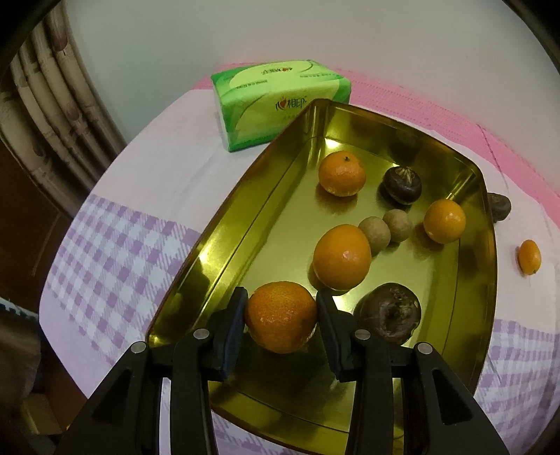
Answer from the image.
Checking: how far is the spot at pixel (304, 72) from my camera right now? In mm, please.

I'd estimate 169 mm.

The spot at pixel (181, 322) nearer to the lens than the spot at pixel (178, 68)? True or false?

True

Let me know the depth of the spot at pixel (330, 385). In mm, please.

110 mm or so.

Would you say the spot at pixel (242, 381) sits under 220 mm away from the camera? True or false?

True

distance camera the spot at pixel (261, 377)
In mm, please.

Close to 114 mm.

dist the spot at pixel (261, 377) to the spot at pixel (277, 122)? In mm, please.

Looks like 210 mm.

